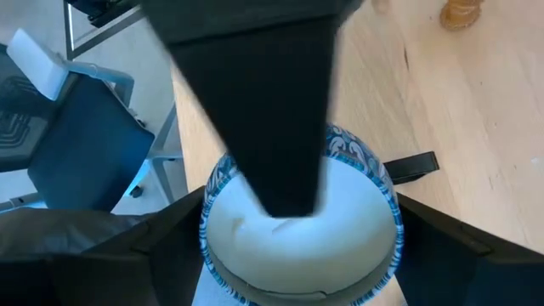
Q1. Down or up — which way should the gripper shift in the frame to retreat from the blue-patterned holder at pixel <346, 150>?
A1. down

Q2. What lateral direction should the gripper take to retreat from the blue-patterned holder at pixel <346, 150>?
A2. left

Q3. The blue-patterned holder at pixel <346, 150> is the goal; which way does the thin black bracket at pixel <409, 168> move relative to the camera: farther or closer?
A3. closer

